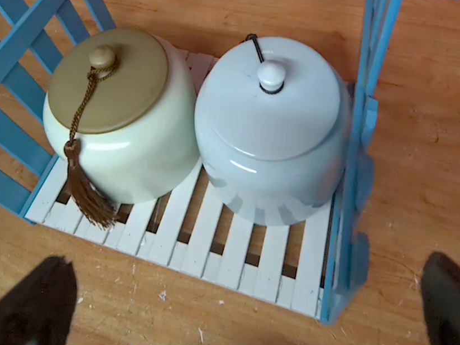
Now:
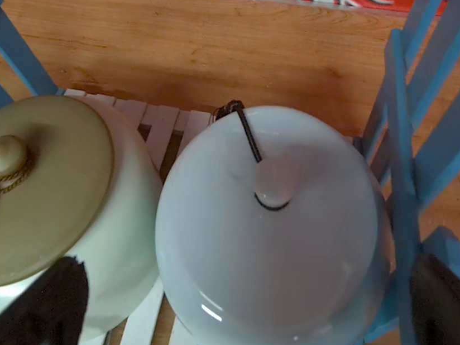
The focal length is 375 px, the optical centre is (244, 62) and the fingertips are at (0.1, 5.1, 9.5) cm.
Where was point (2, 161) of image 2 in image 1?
[101, 58]
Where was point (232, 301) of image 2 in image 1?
[242, 143]
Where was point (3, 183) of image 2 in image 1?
[101, 74]
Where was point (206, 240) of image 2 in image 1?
[227, 111]
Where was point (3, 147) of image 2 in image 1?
[102, 50]
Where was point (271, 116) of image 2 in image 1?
[275, 42]
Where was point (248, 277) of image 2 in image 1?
[253, 131]
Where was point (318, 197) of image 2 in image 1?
[300, 85]
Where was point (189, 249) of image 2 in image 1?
[216, 115]
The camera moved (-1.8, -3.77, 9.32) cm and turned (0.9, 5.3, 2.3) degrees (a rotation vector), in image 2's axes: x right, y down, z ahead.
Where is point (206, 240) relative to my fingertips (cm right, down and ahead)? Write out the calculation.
Same point in image 1: (227, 111)
Lens distortion: small
Corrected for the turn = (227, 111) rotated by (-0.9, -5.3, -2.3) degrees = (194, 119)
Shift in y = 119 - 240 = -121 px
Pixels from centre = 119 - 62 = 57 px
Depth = (focal length * move down - pixels from centre * move ahead) / shift = (375 * (-3.77) - 57 * 9.32) / (-121) = (-1413.75 - 531.24) / (-121) = -1944.99 / (-121) = 16.1 cm
Right of the camera ~ -1.6 cm
Down from the camera ~ 7.1 cm
From the fingertips = (right, down, depth) - fingertips = (-1.6, 7.1, 16.1) - (0.1, 5.1, 9.5) = (-1.7, 2.0, 6.6) cm
Would the fingertips close on that exact spot? no
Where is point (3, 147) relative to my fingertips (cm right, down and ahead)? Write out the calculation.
Same point in image 1: (102, 50)
Lens distortion: small, but non-square pixels can throw off triangulation
Depth ~ 18.6 cm
Right of the camera ~ -12.0 cm
Down from the camera ~ 4.0 cm
From the fingertips = (right, down, depth) - fingertips = (-12.0, 4.0, 18.6) - (0.1, 5.1, 9.5) = (-12.1, -1.1, 9.1) cm
Would the fingertips close on that exact spot? no
